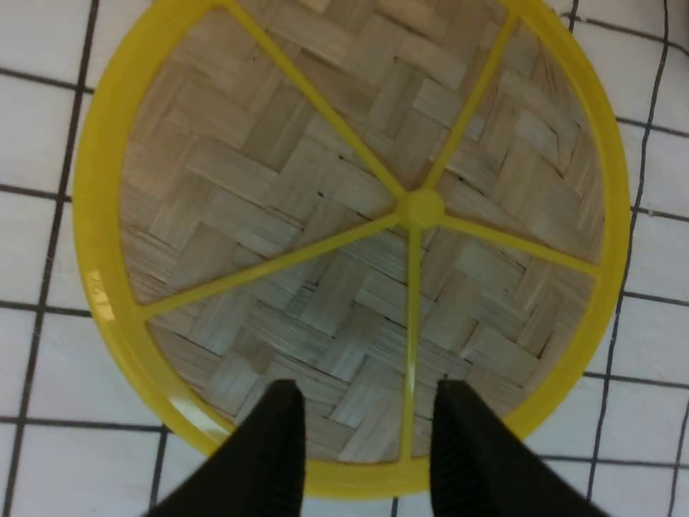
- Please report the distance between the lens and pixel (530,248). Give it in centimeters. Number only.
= 24.2
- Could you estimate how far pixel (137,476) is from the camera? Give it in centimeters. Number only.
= 23.0
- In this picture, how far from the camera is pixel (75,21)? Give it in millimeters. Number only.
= 224
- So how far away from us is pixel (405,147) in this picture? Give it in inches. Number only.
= 8.8
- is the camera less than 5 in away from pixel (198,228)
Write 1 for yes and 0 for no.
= 0
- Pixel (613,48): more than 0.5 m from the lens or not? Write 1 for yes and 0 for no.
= 0
